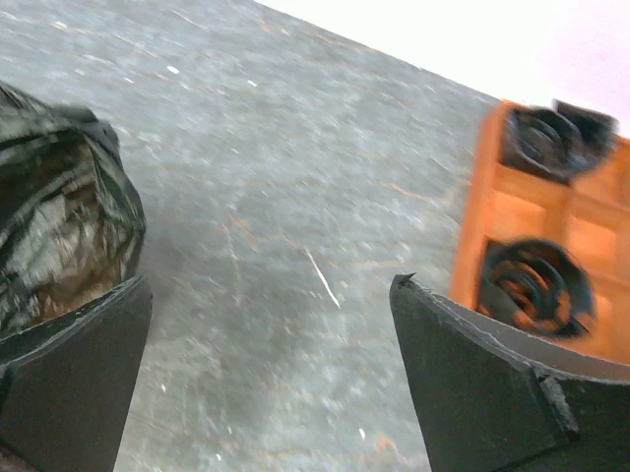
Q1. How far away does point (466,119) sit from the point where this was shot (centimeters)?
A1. 54.8 cm.

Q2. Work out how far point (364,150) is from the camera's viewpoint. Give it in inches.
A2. Point (364,150) sits about 20.0 in away.

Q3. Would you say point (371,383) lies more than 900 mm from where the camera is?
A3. no

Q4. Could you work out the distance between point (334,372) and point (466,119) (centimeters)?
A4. roughly 35.0 cm

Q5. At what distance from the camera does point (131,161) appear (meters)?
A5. Looks like 0.455 m.

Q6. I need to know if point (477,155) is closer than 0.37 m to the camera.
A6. no

